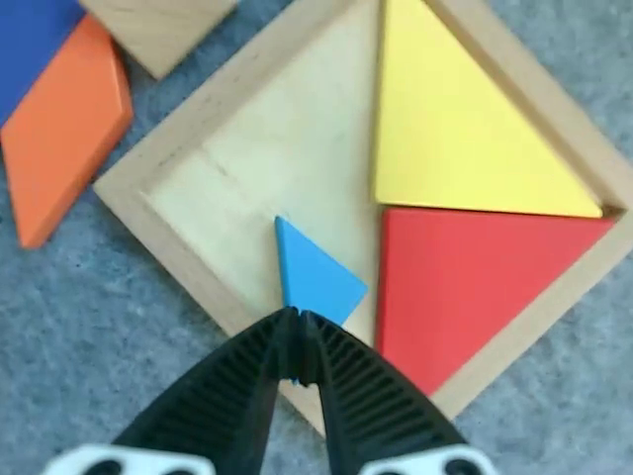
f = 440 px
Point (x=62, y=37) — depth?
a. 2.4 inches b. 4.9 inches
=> b. 4.9 inches
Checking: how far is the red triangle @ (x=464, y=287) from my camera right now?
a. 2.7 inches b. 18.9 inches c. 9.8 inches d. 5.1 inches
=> d. 5.1 inches
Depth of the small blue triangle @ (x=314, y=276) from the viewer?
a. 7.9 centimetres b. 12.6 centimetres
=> b. 12.6 centimetres
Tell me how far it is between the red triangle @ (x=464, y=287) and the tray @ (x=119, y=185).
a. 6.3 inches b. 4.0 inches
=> b. 4.0 inches
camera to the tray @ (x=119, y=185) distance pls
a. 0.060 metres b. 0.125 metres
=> b. 0.125 metres
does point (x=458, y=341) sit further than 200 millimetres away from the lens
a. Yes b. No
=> b. No
